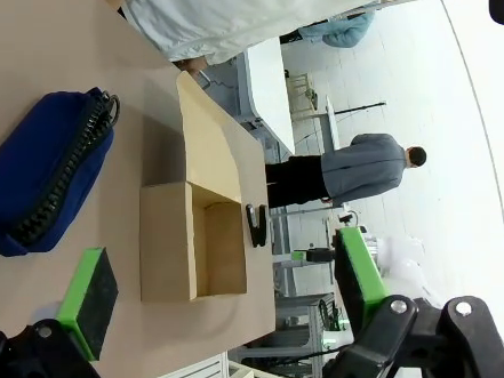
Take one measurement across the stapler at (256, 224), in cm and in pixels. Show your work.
Physical size ~ 11.2 cm
Edges: (256, 207), (256, 247)
Size in the image = 247 - 207 = 40 px
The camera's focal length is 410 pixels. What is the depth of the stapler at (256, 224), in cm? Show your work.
Distance = focal length * physical size / size in the image = 410 * 11.2 / 40 = 114.8 cm
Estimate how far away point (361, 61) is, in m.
4.70
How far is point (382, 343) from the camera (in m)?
0.08
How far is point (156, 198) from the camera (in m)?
0.64
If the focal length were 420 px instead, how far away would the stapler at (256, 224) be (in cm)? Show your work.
Distance = focal length * physical size / size in the image = 420 * 11.2 / 40 = 117.6 cm
